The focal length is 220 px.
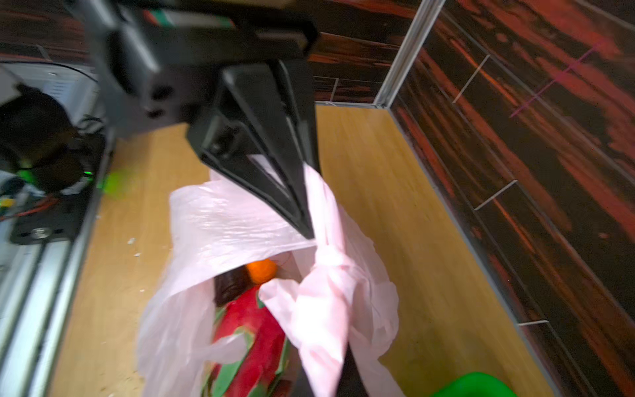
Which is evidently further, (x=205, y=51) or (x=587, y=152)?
(x=587, y=152)

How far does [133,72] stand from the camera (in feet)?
0.233

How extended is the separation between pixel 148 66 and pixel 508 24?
0.618 m

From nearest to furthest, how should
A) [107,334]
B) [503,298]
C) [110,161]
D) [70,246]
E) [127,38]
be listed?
[127,38], [107,334], [70,246], [110,161], [503,298]

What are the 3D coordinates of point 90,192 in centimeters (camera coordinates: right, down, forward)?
(-38.6, -0.6, 36.4)

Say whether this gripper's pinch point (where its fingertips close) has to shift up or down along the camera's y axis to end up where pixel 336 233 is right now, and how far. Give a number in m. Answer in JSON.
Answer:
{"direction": "up", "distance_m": 0.034}

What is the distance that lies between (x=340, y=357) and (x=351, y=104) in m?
0.808

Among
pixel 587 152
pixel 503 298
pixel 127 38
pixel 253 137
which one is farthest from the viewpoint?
pixel 503 298

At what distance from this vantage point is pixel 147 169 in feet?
1.363

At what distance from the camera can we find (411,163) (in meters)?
0.630

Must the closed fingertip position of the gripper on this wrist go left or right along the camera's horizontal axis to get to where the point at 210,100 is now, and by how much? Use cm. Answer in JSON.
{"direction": "left", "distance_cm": 4.7}

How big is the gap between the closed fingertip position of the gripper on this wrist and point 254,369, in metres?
0.183

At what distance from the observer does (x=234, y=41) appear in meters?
0.086

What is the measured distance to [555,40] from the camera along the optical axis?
1.216ft

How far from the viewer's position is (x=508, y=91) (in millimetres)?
440

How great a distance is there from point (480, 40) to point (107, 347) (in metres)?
0.815

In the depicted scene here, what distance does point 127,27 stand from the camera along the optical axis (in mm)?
65

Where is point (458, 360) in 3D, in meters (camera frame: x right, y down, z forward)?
(0.225, 0.260, 0.374)

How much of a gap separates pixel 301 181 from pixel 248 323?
20.6 centimetres

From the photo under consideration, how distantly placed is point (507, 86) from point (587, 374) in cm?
49.2

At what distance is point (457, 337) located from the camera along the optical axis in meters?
0.394

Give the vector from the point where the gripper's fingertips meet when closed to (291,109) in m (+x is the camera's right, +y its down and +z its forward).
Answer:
(-0.015, -0.089, 0.011)

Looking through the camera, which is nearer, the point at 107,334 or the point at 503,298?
the point at 107,334

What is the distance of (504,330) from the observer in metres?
0.424

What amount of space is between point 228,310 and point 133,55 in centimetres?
26.4

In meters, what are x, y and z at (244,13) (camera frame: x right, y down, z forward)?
(-0.034, -0.072, 0.094)

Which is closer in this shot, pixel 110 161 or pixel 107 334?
pixel 107 334
